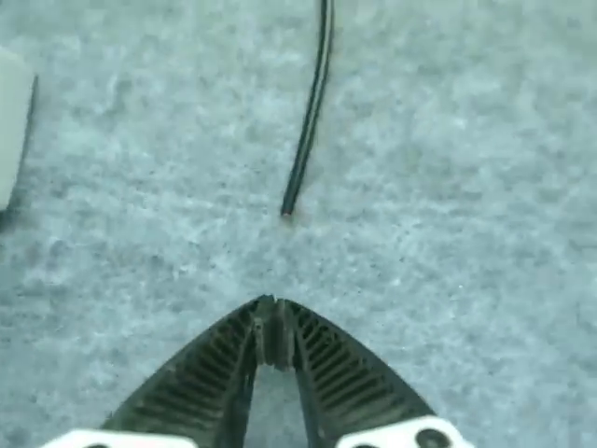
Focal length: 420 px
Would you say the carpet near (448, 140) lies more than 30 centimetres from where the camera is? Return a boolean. False
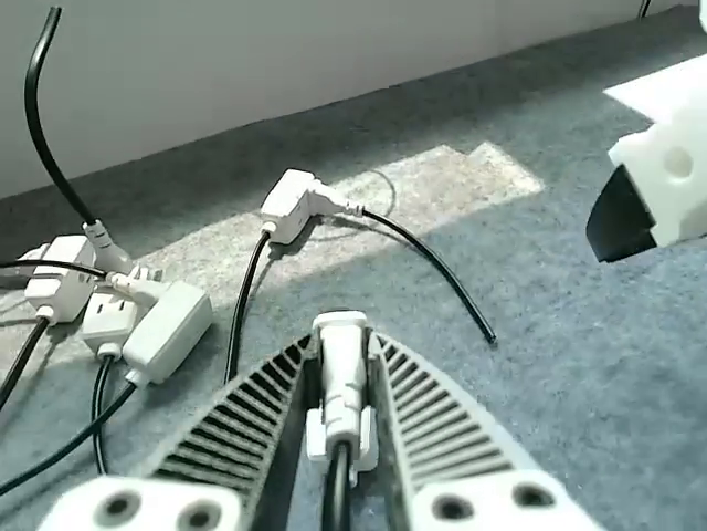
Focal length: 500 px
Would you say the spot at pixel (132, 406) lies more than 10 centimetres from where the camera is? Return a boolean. True
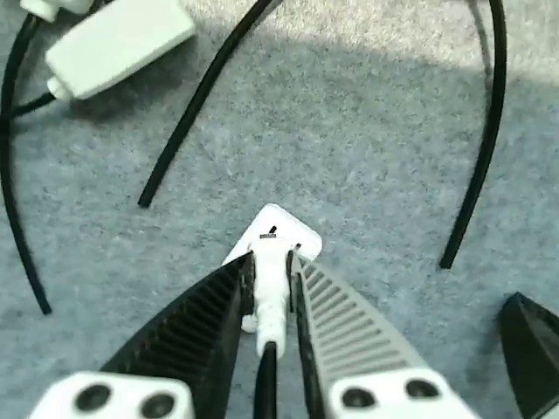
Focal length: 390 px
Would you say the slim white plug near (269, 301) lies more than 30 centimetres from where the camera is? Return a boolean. False
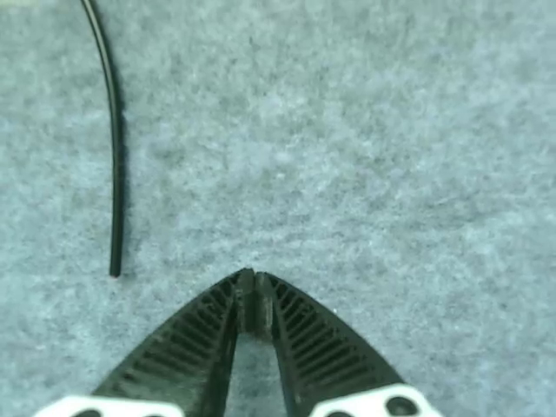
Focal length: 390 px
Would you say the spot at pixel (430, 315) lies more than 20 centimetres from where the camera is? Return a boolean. False
